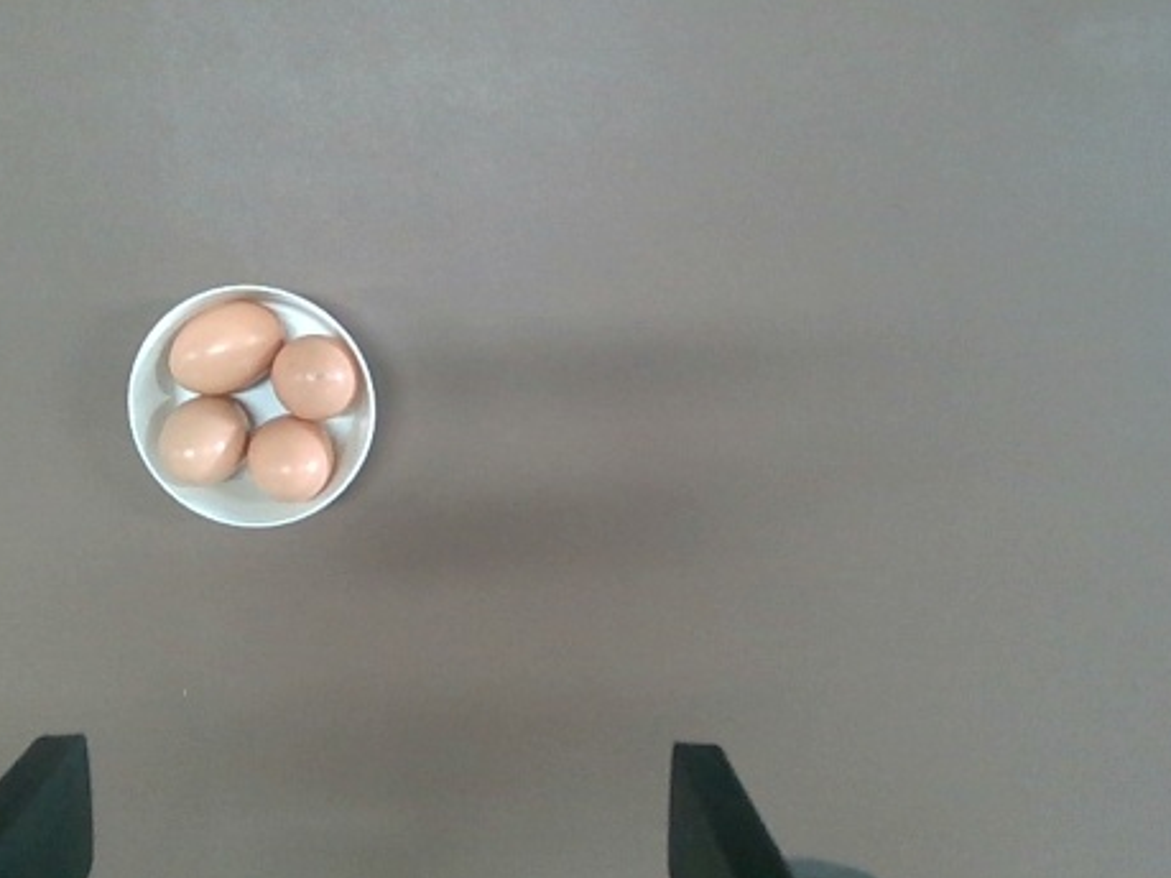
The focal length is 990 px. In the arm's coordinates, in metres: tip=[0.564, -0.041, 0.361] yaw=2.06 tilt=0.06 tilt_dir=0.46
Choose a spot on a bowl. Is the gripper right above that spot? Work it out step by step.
Bowl: at (256, 407)
Spot straight below the gripper: (428, 400)
Offset right in the picture ≈ -0.087 m
Offset up in the picture ≈ 0.001 m
Picture right, in the arm's axes = (cos(yaw), sin(yaw)) = (cos(2.06), sin(2.06)) = (-0.470, 0.883)
Picture up, in the arm's axes = (-sin(yaw), cos(yaw)) = (-0.883, -0.470)
Move = offset right × picture right + offset up × picture up = -0.087 × (-0.470, 0.883) + 0.001 × (-0.883, -0.470) = (0.040, -0.077) m
New position = tip + move = (0.564, -0.041) + (0.040, -0.077) = (0.604, -0.118) m
Distance to move = √(0.040² + (-0.077)²) = 0.087 m
Lined up (within 0.02 m)? 0.087 ≥ 0.02, so no
